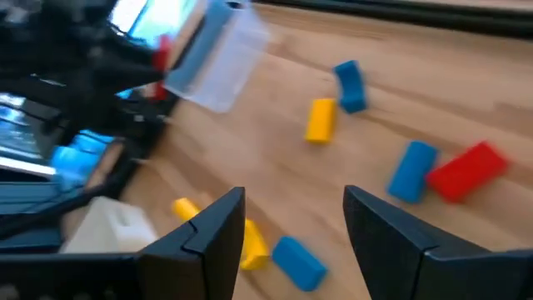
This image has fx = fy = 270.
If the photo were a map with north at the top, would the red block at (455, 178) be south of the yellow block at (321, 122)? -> Yes
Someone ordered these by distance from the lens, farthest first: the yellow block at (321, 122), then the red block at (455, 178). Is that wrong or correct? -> Correct
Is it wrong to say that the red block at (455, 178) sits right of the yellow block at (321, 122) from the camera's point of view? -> No
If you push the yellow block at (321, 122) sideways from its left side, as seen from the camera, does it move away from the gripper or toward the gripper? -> Away from the gripper
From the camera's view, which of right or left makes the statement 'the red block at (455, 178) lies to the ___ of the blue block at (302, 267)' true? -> Right
